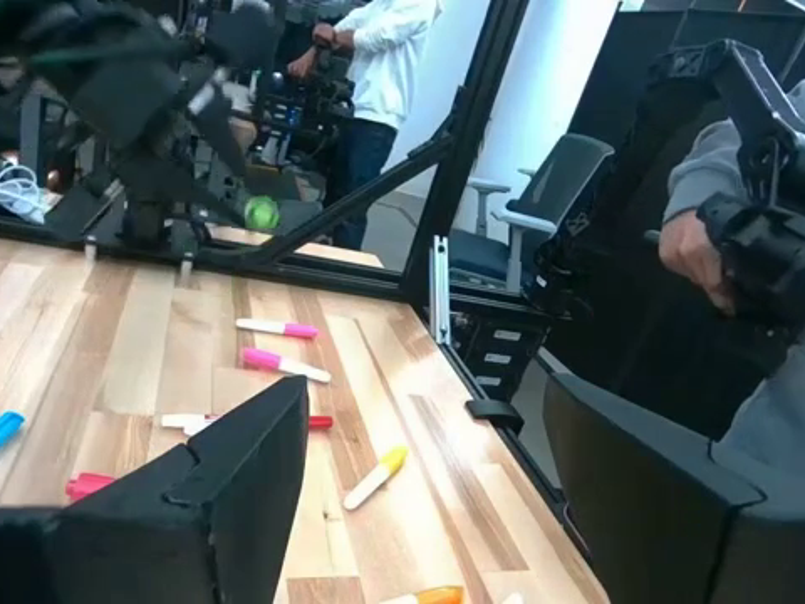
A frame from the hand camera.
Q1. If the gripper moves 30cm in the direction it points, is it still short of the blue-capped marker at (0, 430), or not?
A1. nope

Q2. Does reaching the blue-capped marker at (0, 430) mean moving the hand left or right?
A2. left

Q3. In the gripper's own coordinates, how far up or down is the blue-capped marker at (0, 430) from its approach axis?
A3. down by 13.7cm

